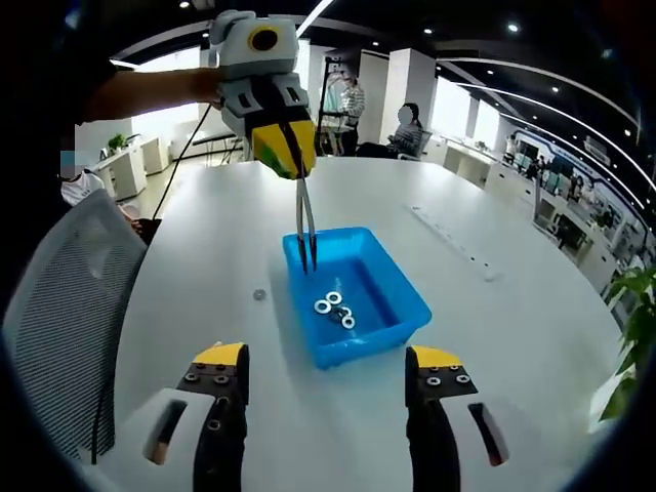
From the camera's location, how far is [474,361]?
0.195 metres

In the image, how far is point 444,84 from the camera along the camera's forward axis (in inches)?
125.23

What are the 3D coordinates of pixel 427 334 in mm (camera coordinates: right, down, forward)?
(118, 102, 229)

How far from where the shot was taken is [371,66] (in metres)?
3.127

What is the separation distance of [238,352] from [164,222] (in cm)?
40.7

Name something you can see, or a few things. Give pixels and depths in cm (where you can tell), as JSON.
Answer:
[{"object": "tweezers", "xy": [312, 233]}, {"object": "washers", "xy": [336, 308], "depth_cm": 24.8}, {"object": "container", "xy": [382, 297], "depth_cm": 26.4}, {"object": "loose washer", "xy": [260, 295], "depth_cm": 25.8}, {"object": "grey mesh chair", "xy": [60, 318]}]

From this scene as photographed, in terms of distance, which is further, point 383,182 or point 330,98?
point 330,98

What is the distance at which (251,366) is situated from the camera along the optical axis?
184 mm

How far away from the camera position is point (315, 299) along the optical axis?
0.261m

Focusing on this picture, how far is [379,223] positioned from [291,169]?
0.317 metres

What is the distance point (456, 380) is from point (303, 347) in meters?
0.156

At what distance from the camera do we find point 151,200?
2020 millimetres

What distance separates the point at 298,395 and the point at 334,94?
2.096 m

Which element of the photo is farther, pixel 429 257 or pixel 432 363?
pixel 429 257

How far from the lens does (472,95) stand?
3418 millimetres

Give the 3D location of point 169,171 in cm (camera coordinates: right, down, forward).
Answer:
(-287.8, -140.7, 291.3)

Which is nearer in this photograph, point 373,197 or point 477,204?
point 373,197

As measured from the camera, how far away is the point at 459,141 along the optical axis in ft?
11.789
